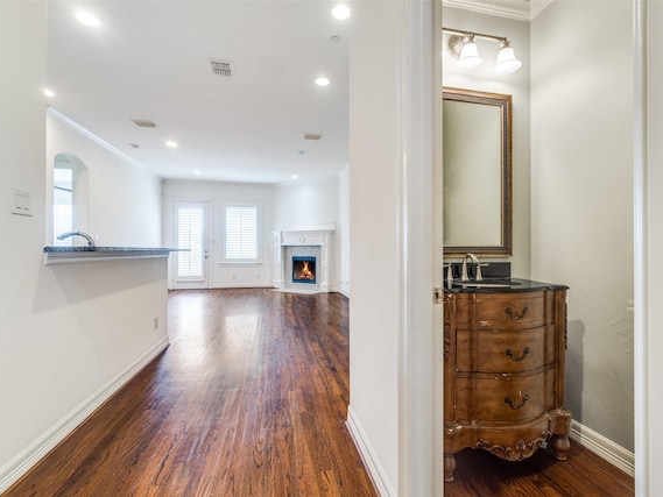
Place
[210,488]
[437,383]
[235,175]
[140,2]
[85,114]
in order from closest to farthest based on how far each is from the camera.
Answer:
[437,383] → [210,488] → [140,2] → [85,114] → [235,175]

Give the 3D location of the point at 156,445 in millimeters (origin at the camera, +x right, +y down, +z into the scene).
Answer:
(-935, 1056, 1670)

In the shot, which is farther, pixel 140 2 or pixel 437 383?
pixel 140 2

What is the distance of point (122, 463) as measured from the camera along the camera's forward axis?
153 centimetres

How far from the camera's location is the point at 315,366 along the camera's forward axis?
2749 mm

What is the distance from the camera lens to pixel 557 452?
1581 mm

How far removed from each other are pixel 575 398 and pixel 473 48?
2121mm

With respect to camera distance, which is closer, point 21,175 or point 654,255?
point 654,255

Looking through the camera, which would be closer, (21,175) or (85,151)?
(21,175)

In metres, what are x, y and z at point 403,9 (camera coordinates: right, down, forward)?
(0.27, -0.89, 1.14)

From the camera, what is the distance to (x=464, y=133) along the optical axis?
1.91 metres

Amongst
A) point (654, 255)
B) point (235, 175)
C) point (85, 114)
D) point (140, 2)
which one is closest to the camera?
point (654, 255)

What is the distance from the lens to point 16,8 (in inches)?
57.7

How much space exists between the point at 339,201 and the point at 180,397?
18.5ft

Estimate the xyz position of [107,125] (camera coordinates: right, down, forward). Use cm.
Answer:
(-318, -176, 445)

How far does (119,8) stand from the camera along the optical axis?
2.26 meters

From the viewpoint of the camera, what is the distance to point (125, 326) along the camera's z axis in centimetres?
246

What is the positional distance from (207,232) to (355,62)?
23.3ft

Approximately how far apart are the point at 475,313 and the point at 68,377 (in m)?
2.27

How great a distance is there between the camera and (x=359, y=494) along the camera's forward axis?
52.6 inches

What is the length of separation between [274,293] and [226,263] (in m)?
1.77

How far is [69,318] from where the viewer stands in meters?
1.82

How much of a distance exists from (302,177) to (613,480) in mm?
7031
